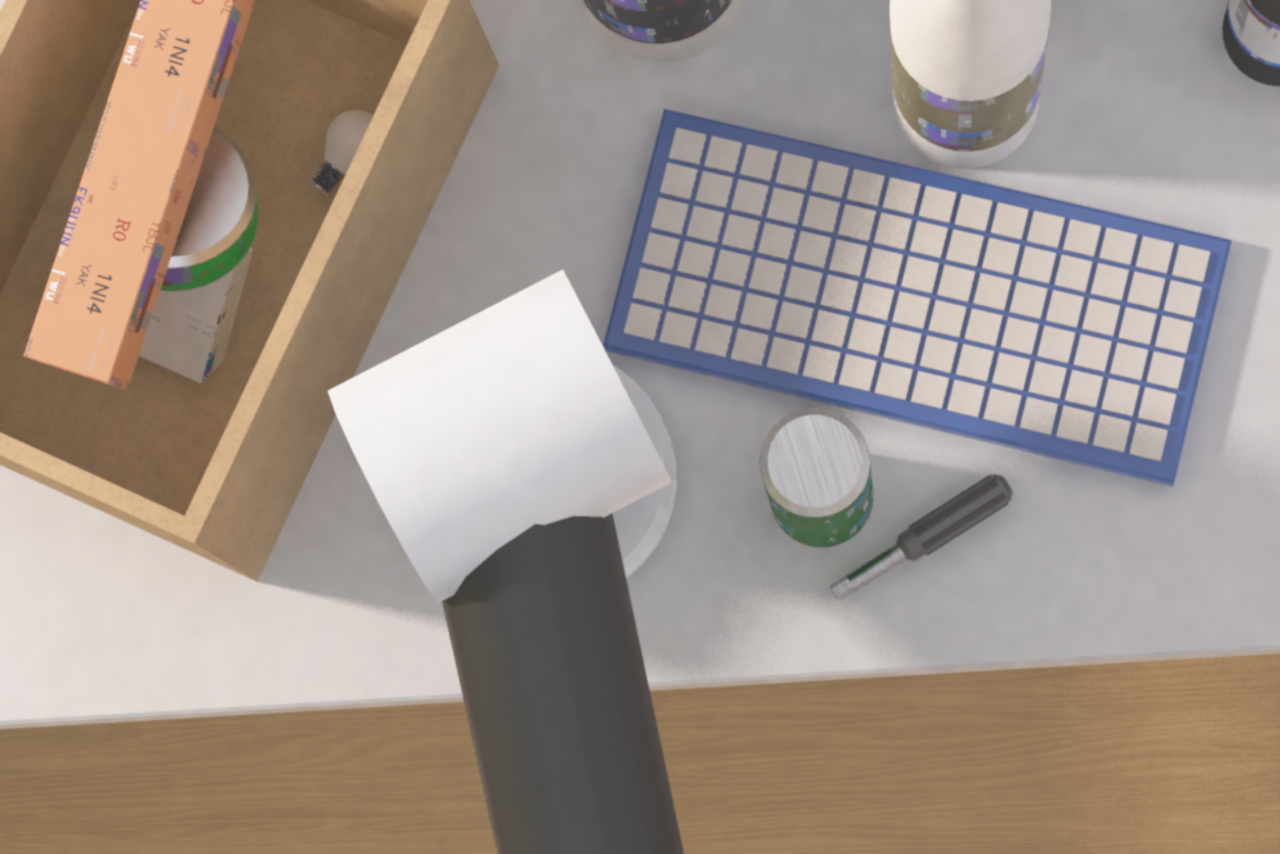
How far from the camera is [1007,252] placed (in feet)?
6.289

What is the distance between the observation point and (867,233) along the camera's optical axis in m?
1.924

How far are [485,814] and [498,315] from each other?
119.2 cm

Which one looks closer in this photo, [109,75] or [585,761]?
[585,761]

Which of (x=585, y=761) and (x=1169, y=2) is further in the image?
(x=1169, y=2)

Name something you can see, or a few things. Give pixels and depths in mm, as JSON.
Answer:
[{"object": "screwdriver", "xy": [932, 531], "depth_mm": 1898}, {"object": "can", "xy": [817, 477], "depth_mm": 1789}]

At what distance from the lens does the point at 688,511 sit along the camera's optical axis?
6.320 ft

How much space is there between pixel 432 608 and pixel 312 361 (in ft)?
0.528

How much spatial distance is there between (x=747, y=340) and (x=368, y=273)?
199 millimetres

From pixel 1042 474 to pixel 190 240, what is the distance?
44.9 centimetres

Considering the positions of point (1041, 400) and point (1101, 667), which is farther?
point (1101, 667)

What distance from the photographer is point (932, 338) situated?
191.3cm

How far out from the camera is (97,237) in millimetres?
1816

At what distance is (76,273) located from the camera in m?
1.816

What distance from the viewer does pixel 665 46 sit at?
75.95 inches

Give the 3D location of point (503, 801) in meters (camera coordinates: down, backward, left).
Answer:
(0.152, -1.514, 0.055)

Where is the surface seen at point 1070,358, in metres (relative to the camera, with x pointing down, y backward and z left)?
(-0.035, -1.909, -0.220)

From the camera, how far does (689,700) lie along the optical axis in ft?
8.645
